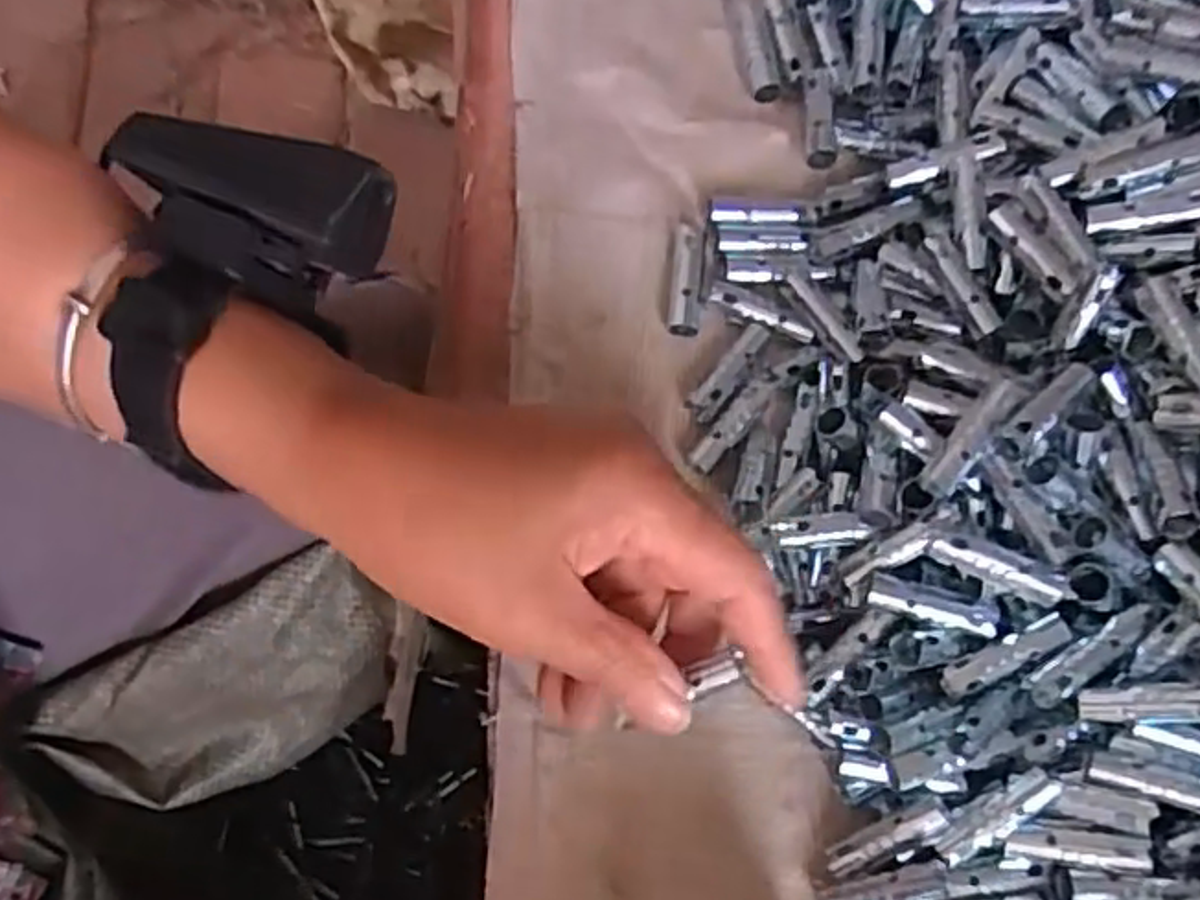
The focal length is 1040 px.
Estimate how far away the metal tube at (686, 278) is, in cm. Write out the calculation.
Endpoints: (685, 221), (682, 337)
Real span ≈ 4.1 cm
Span in the image = √((685 − 682)² + (337 − 221)²) = 116 px
Depth = focal length × real span ÷ span in the image = 1040 × 4.1 ÷ 116 = 36.8 cm
